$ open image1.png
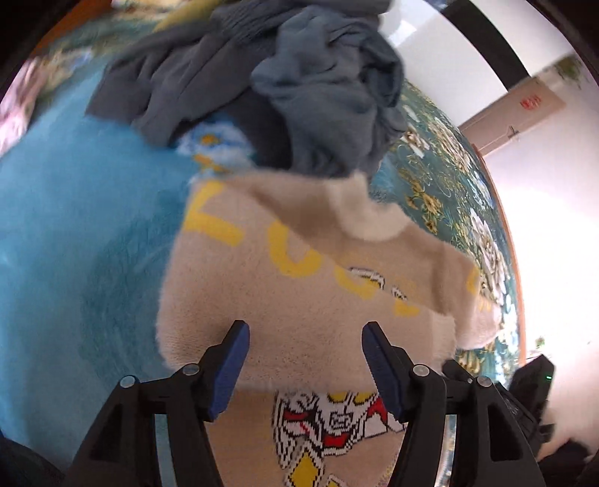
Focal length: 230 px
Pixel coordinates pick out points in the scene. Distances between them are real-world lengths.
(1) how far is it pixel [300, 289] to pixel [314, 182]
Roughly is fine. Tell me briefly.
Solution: About 0.09 m, straight-line.
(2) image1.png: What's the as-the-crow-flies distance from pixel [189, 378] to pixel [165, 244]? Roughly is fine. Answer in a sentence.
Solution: They're about 0.14 m apart.
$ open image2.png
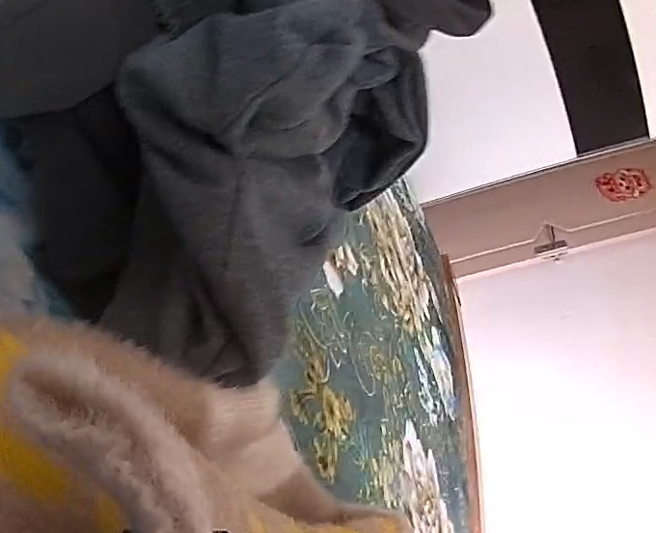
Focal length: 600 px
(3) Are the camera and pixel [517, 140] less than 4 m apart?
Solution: yes
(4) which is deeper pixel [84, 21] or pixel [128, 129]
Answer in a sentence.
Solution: Pixel [128, 129] is deeper.
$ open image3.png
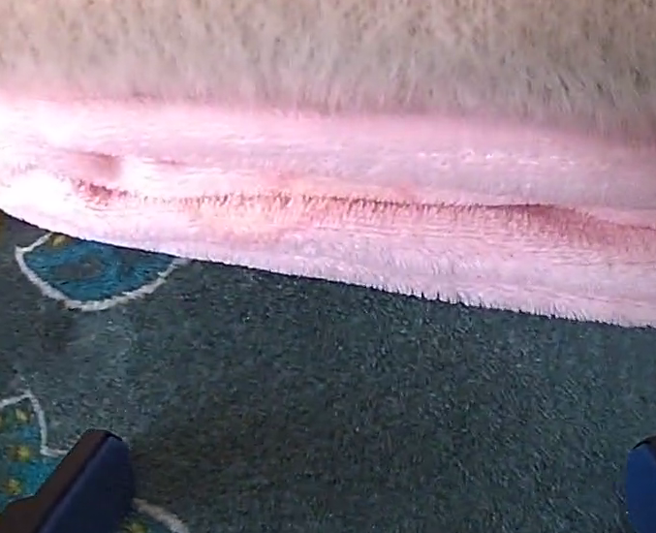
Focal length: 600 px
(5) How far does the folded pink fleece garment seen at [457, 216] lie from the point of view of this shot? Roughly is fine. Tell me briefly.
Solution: Estimated at 0.12 m.
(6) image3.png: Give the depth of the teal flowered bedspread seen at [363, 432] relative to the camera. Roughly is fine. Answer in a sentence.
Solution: The camera is 0.12 m from the teal flowered bedspread seen at [363, 432].
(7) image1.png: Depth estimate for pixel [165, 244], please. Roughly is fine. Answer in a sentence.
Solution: Pixel [165, 244] sits about 0.17 m away.
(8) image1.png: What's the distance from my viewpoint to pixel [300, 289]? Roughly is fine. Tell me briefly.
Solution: Approximately 0.16 m.
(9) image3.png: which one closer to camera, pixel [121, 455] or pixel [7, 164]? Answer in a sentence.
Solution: Pixel [121, 455] sits closer.
